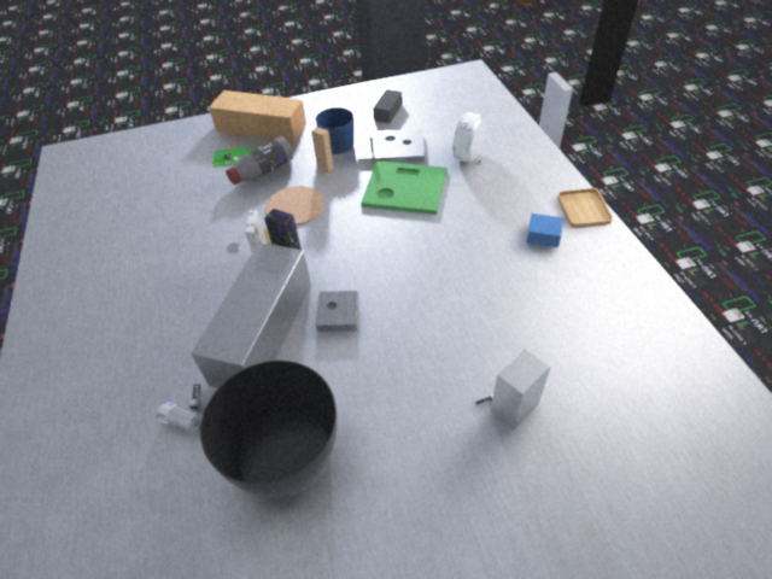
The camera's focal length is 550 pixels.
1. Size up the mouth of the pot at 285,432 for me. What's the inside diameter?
15 cm
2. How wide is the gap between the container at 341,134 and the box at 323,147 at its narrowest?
3 cm
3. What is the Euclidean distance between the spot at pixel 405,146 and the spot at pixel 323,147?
16 cm
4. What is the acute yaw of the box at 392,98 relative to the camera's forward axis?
24 deg
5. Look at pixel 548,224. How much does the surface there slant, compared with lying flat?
0 deg
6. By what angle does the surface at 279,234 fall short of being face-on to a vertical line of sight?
90 deg
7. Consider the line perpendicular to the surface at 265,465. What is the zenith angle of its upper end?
0 deg
